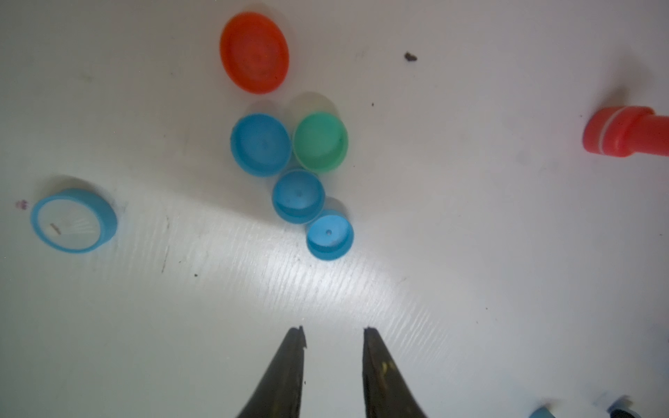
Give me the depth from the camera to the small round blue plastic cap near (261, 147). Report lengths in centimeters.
10.8 cm from the camera.
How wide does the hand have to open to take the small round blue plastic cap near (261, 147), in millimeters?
About 26 mm across.
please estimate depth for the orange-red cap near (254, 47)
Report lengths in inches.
3.8 in, roughly.
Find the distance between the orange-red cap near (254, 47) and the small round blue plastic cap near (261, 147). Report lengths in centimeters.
Just about 3.7 cm.
